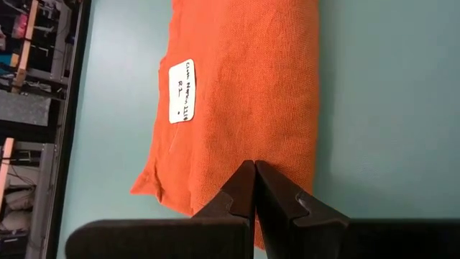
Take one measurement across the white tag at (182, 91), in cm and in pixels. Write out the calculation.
Real span ≈ 4.9 cm
Edges: (182, 62), (182, 121)
Apparent span = 121 − 62 = 59 px
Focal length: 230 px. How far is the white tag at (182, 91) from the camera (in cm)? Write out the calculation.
Distance = focal length × real span / apparent span = 230 × 4.9 / 59 = 19.1 cm
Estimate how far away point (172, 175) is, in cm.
18.1
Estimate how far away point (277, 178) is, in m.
0.08
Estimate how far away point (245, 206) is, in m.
0.06
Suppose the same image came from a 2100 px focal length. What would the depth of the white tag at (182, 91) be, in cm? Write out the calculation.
Distance = focal length × real span / apparent span = 2100 × 4.9 / 59 = 174.4 cm
